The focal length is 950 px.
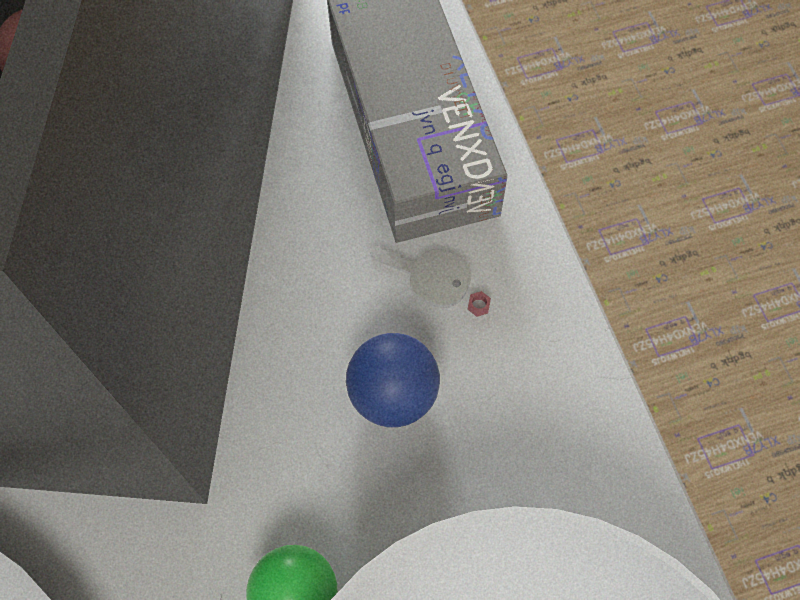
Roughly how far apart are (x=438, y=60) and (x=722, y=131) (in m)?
1.050

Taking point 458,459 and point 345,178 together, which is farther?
point 345,178

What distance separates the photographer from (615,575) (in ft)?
1.145

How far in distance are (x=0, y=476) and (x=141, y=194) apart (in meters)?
0.166

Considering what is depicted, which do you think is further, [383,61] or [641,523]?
[383,61]

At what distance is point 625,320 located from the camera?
126.3 centimetres

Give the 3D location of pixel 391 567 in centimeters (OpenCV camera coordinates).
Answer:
(-0.3, 9.5, 33.6)

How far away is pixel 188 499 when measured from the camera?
39.5 cm

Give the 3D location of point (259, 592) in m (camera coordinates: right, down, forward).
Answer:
(-0.052, 0.109, 0.354)

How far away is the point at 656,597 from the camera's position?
343 millimetres

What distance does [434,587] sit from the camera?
0.357 meters

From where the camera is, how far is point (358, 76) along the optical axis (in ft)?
1.461

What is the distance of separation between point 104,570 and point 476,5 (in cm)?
126.6

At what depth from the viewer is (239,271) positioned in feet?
1.410

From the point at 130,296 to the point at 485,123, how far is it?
208 millimetres

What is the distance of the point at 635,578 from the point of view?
34.4cm

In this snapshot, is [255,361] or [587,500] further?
[255,361]
